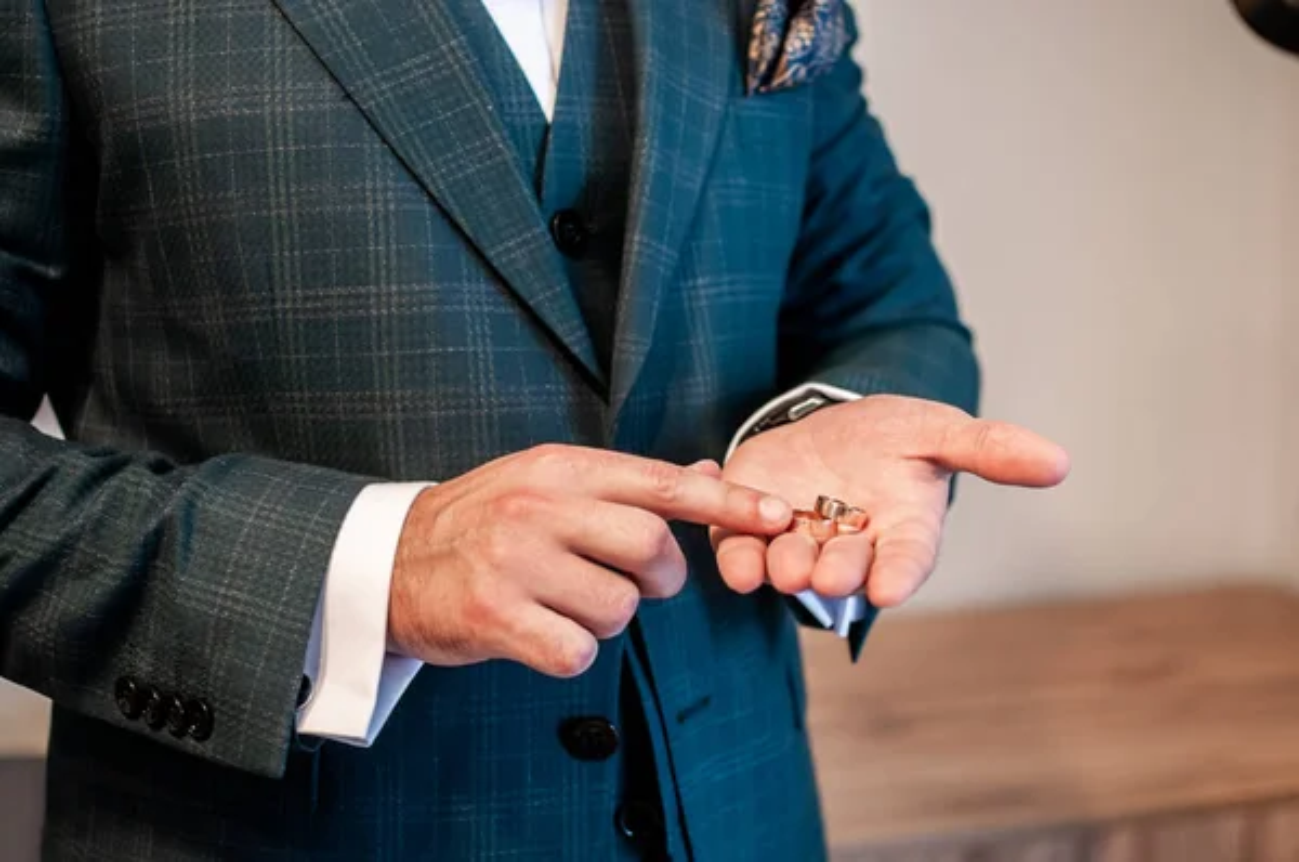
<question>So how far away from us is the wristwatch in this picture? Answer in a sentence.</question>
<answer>Seen from the camera, the wristwatch lies at a depth of 85.8 centimetres.</answer>
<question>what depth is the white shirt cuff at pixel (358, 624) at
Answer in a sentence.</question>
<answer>The distance between the lens and the white shirt cuff at pixel (358, 624) is 74.6 centimetres.</answer>
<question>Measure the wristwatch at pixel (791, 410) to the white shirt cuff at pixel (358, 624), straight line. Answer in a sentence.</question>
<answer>The distance from the wristwatch at pixel (791, 410) to the white shirt cuff at pixel (358, 624) is 22.0 centimetres.</answer>
